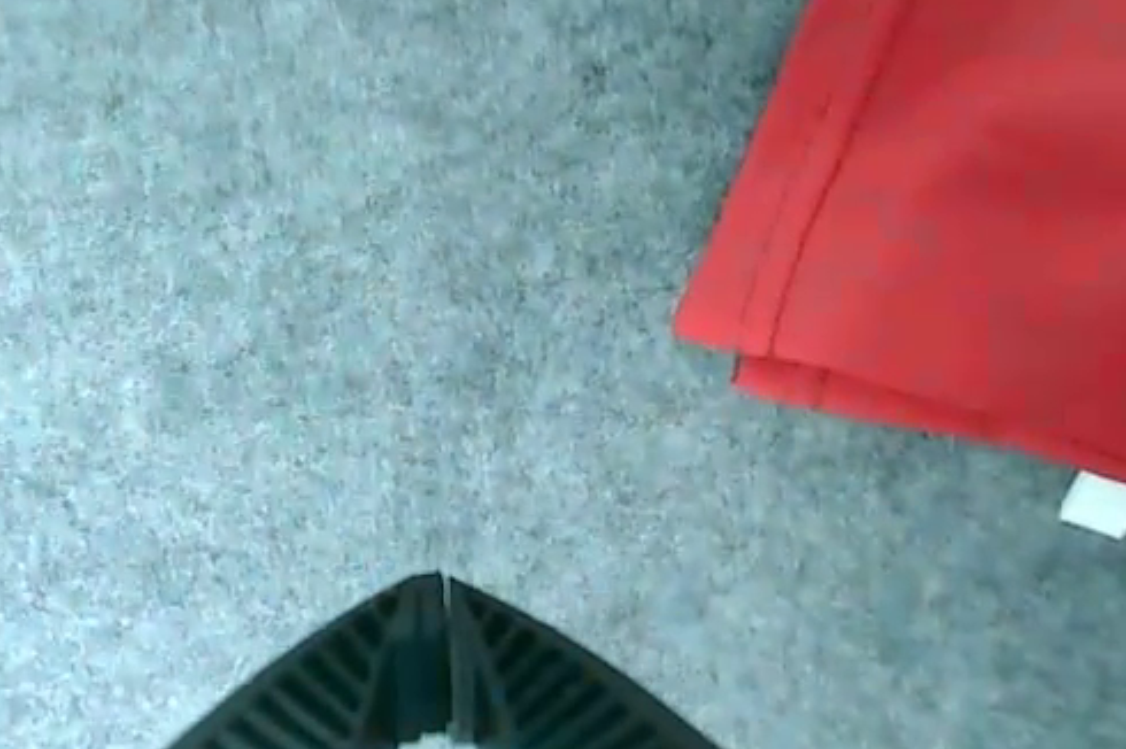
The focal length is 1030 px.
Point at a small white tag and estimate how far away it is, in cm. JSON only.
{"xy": [1106, 504], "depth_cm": 22.2}
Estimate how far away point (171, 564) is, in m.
0.245
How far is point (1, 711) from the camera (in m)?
0.257
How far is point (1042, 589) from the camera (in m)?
0.227
